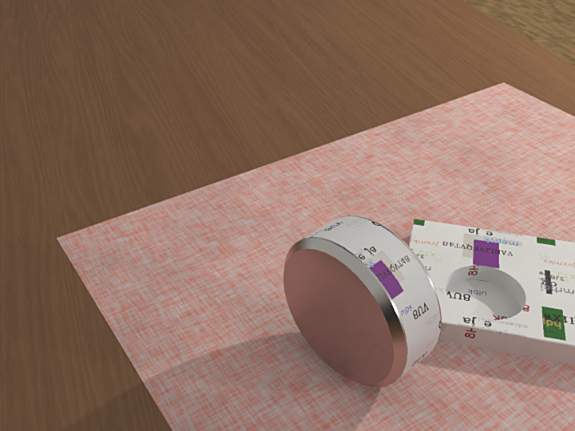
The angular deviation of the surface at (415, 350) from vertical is 2°.
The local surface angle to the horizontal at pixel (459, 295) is 0°.
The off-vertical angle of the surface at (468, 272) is 0°.
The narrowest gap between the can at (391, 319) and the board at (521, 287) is 14 millimeters.
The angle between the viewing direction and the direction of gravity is 53°.
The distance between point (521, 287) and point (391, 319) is 130 millimeters.
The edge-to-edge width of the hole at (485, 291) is 46 millimeters.
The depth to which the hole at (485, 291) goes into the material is 12 millimeters.
